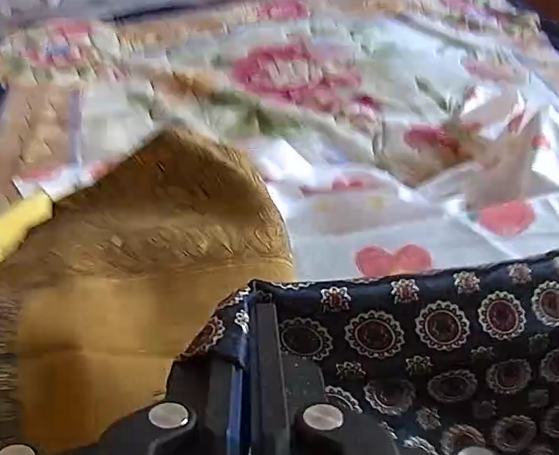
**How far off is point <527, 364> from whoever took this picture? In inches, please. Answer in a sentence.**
Point <527, 364> has a depth from the camera of 6.0 inches.

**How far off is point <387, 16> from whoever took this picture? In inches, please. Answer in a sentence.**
Point <387, 16> has a depth from the camera of 40.9 inches.

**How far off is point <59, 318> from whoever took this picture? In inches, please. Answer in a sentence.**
Point <59, 318> has a depth from the camera of 6.7 inches.

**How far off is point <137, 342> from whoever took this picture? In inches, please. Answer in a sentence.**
Point <137, 342> has a depth from the camera of 6.7 inches.

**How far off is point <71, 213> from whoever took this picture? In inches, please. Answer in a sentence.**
Point <71, 213> has a depth from the camera of 10.1 inches.

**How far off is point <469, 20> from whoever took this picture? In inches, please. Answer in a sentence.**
Point <469, 20> has a depth from the camera of 40.9 inches.

